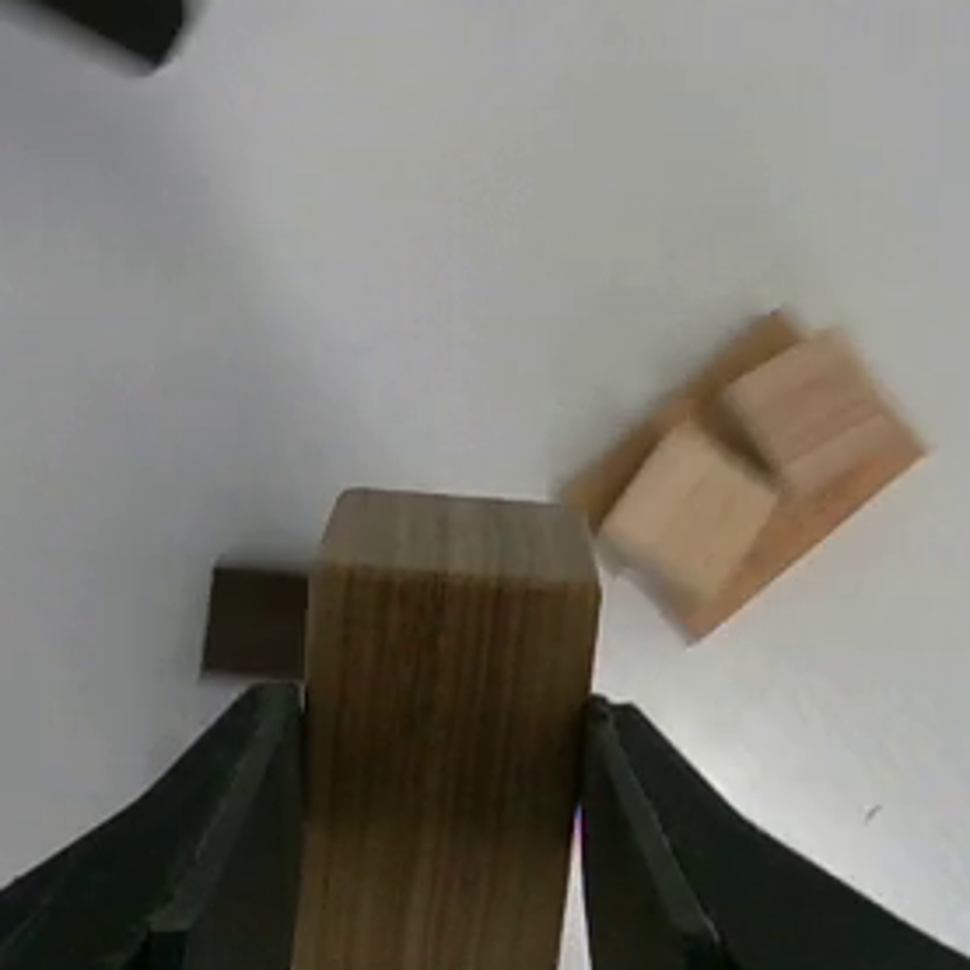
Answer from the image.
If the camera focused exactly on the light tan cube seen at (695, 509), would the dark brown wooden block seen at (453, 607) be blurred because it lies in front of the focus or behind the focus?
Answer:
in front of the focus
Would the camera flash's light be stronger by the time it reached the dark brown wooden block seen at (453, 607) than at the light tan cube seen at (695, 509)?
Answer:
yes
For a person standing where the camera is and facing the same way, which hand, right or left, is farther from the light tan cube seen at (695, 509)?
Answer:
left
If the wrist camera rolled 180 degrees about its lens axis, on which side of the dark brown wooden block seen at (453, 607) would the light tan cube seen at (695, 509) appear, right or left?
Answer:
left
